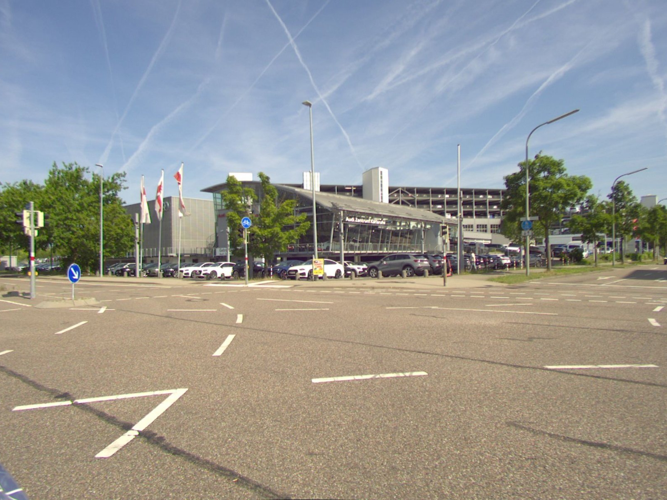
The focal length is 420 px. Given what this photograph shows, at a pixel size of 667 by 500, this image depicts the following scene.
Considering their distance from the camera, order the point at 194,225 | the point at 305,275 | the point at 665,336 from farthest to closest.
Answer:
the point at 194,225 → the point at 305,275 → the point at 665,336

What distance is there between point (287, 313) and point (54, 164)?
1817 inches

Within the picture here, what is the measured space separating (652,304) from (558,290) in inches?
231

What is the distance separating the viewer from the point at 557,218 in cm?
3061

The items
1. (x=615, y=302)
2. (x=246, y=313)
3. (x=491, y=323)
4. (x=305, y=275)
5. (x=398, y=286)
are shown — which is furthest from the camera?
(x=305, y=275)

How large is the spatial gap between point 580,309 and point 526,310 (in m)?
1.47

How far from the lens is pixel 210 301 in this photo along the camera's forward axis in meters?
14.3

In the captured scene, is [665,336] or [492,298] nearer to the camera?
[665,336]

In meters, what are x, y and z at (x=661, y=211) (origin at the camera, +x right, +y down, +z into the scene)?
(45.53, -5.18, 60.57)

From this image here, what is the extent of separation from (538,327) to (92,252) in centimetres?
4134

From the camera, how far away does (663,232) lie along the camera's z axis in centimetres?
6756

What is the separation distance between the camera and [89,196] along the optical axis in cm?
4701

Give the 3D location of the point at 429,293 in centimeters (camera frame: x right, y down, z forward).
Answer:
(384, 171, 1699)

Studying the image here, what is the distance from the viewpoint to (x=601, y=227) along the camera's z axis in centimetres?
3584

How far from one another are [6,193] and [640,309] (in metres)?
56.5

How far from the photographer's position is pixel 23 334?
796 cm

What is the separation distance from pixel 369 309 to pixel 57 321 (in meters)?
7.69

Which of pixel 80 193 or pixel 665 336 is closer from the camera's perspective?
pixel 665 336

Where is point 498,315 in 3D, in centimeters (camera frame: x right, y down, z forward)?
(379, 147, 982)

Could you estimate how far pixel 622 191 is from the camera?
4556 cm

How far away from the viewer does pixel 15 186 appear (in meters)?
42.3

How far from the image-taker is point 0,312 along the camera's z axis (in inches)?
459
